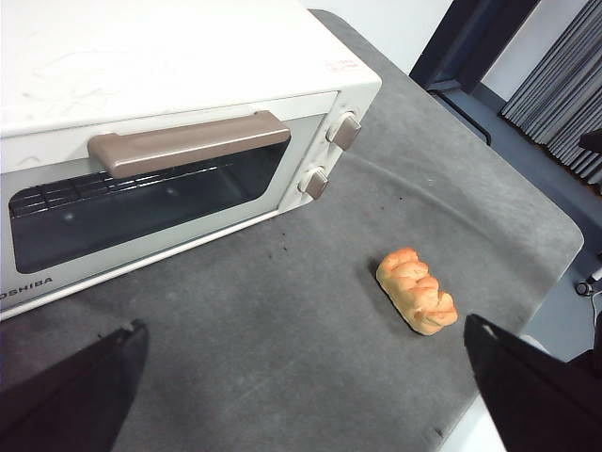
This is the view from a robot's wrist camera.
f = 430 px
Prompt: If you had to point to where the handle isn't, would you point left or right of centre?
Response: Right.

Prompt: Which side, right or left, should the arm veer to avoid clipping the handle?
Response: Right.

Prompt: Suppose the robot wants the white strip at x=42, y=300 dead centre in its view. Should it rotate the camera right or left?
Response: Left.

